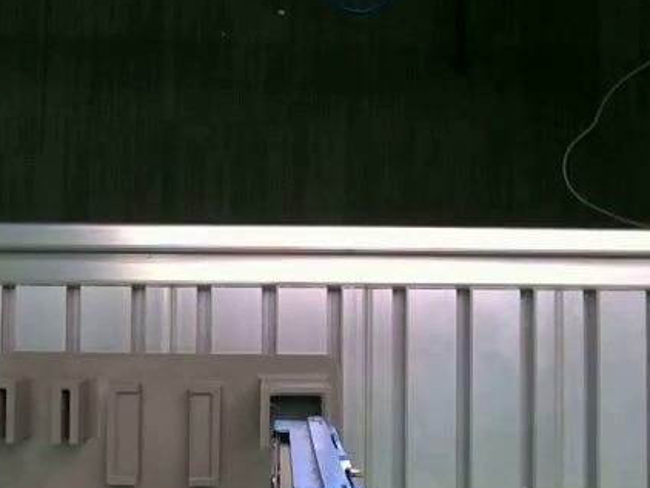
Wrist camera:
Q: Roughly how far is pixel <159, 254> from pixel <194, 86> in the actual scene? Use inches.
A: Roughly 35 in in a straight line.
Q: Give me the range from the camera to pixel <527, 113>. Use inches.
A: Pixel <527, 113> sits about 49 in away.
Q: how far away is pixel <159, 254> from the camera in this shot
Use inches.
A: Maybe 14 in.
